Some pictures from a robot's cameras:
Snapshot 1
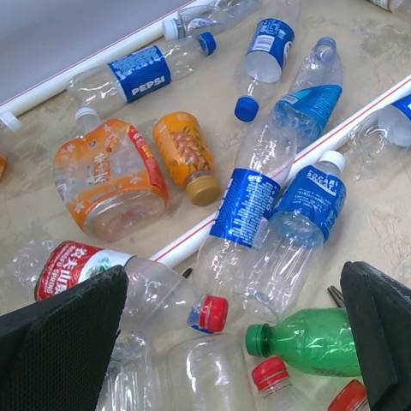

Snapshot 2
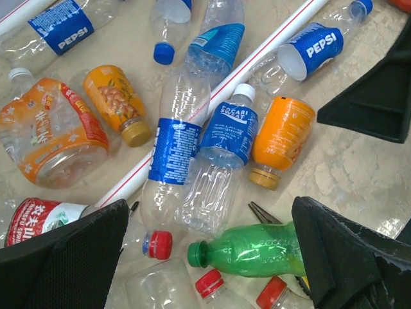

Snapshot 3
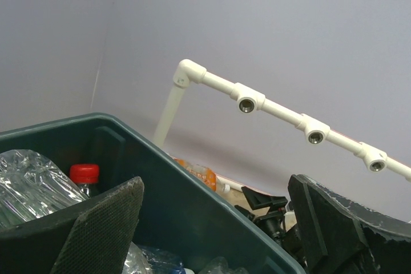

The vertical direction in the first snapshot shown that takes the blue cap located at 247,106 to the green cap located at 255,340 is down.
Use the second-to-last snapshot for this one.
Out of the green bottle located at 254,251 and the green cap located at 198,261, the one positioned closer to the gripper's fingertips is the green bottle.
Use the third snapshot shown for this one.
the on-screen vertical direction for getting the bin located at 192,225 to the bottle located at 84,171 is up
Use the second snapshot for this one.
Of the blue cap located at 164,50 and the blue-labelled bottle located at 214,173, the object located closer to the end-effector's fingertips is the blue-labelled bottle.
